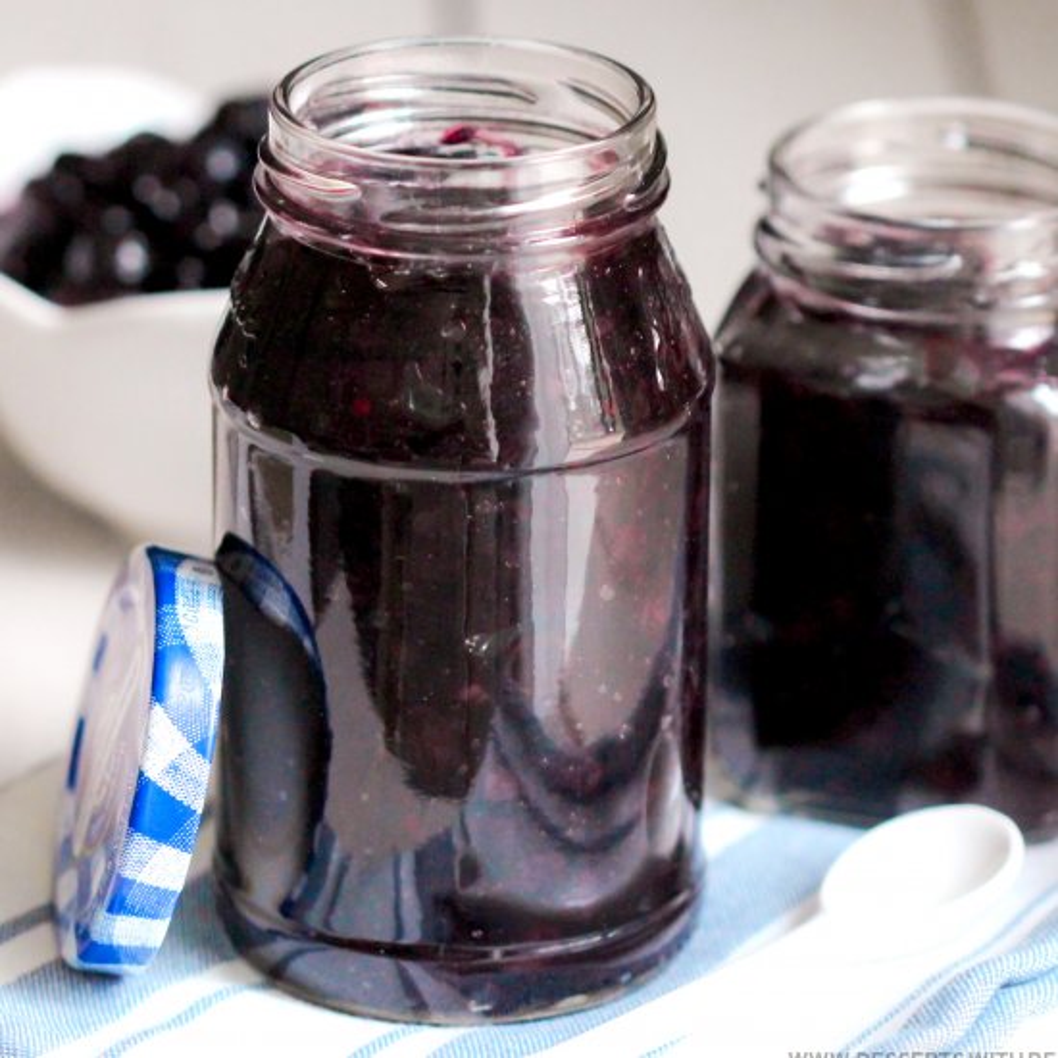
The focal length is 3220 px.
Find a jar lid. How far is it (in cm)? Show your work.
Position in the image: (139, 762)
Edges: (100, 970), (177, 554)
Size in pixels = √((177 - 100)² + (970 - 554)²) = 423 px
True size ≈ 6.6 cm
Distance = focal length × true size / size in pixels = 3220 × 6.6 / 423 = 50.2 cm
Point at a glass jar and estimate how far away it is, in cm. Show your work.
Position in the image: (458, 541)
Edges: (458, 1018), (466, 41)
Size in pixels = √((466 - 458)² + (1018 - 41)²) = 977 px
True size ≈ 14.9 cm
Distance = focal length × true size / size in pixels = 3220 × 14.9 / 977 = 49.1 cm
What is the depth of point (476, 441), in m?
0.469
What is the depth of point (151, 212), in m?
0.638
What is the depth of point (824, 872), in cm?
54.9
